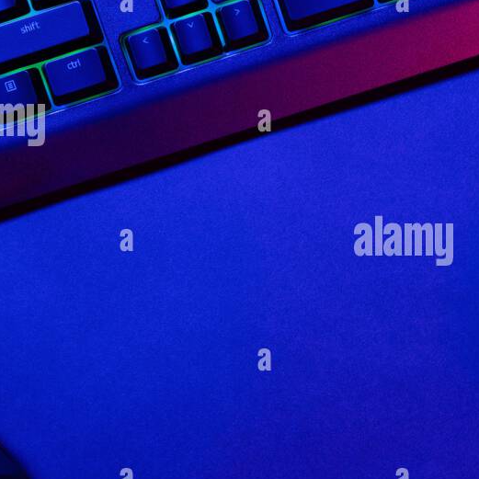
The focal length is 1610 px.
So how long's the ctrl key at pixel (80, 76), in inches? 1.1 inches.
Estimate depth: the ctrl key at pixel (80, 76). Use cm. 65.1 centimeters.
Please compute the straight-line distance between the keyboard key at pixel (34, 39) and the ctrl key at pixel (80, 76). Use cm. 2.4 centimeters.
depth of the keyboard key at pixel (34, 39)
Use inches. 25.6 inches.
